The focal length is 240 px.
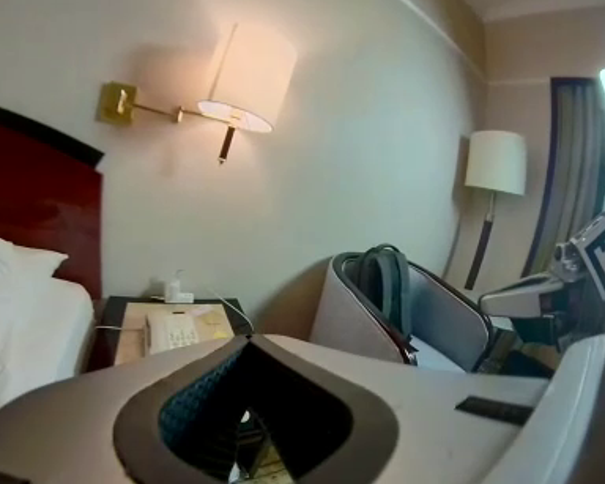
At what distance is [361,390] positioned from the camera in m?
0.073

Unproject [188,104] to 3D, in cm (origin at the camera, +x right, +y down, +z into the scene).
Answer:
(-36.3, -45.5, 64.8)

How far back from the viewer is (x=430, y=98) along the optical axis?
128.5cm

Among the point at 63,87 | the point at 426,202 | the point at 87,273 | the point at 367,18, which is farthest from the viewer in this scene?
the point at 426,202

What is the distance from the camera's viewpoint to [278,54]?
0.556 metres

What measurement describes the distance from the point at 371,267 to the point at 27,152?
1.345 metres

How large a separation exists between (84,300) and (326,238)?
3.313 feet

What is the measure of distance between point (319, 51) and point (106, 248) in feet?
3.742

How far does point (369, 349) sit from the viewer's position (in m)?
0.780

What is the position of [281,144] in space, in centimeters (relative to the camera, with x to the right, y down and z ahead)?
(-7.3, -37.7, 87.5)

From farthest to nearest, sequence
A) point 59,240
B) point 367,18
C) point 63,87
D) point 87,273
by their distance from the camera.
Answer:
1. point 367,18
2. point 87,273
3. point 59,240
4. point 63,87

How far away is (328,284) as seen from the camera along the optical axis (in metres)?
1.032

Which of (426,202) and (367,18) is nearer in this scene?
(367,18)

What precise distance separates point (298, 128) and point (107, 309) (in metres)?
0.978

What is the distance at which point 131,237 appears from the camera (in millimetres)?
692

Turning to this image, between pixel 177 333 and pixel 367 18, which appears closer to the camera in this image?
pixel 177 333

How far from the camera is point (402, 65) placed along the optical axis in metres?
1.093

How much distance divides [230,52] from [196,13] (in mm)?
320

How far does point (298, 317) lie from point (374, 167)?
2.767 ft

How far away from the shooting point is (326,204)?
108.0 centimetres

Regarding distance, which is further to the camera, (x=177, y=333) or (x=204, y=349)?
(x=177, y=333)

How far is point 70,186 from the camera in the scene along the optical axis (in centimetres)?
51.6

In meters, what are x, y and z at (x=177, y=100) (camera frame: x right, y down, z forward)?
(-0.394, -0.465, 0.624)
